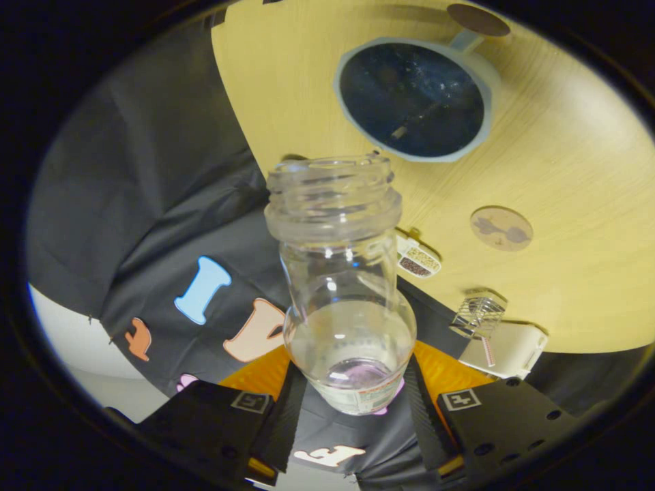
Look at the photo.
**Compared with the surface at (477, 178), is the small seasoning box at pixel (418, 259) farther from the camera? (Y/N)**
Y

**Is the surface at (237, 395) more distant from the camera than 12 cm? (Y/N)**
N

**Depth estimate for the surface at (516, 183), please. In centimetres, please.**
15.2 cm

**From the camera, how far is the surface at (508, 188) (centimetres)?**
16.5 cm

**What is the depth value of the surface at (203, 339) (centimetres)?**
70.0 cm

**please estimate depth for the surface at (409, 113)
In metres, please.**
0.114 m

